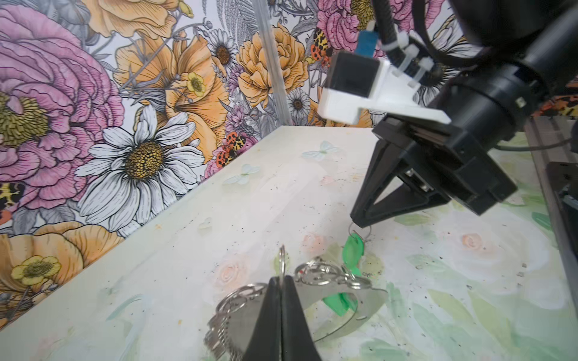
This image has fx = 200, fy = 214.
(1) Does the spot at [221, 28] appear closer to the camera than the spot at [389, 61] in this picture? Answer yes or no.
Solution: No
(2) Report the depth value at the spot at [327, 222]. (in mm) Digits only.
Solution: 379
(3) Need depth of the spot at [467, 120] from the camera. (in mm) Digits only.
Solution: 145
